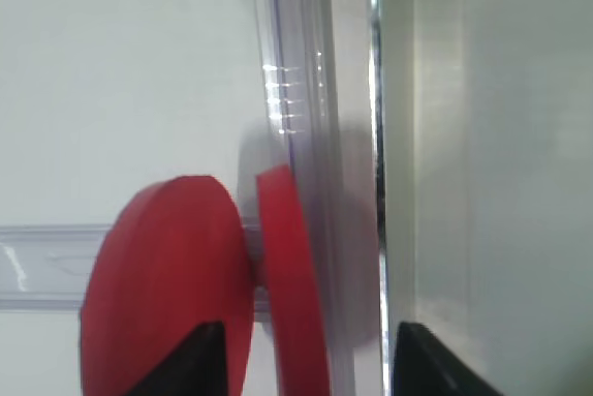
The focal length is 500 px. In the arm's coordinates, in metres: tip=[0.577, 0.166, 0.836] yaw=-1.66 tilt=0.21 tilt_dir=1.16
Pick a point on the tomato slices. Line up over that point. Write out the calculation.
Tomato slices: at (283, 340)
Going straight down, the gripper lands at: (310, 341)
Error right in the picture ~ -0.002 m
Error up in the picture ~ 0.012 m
Picture right, in the arm's axes = (cos(yaw), sin(yaw)) = (cos(-1.66), sin(-1.66)) = (-0.089, -0.996)
Picture up, in the arm's axes = (-sin(yaw), cos(yaw)) = (0.996, -0.089)
Move = error right * picture right + error up * picture up = -0.002 * (-0.089, -0.996) + 0.012 * (0.996, -0.089) = (0.012, 0.001) m
New position = tip + move = (0.577, 0.166) + (0.012, 0.001) = (0.589, 0.167) m
Length of the move = sqrt(0.012**2 + 0.001**2) = 0.012 m
Lined up already (within 0.02 m)? 0.012 < 0.02, so yes
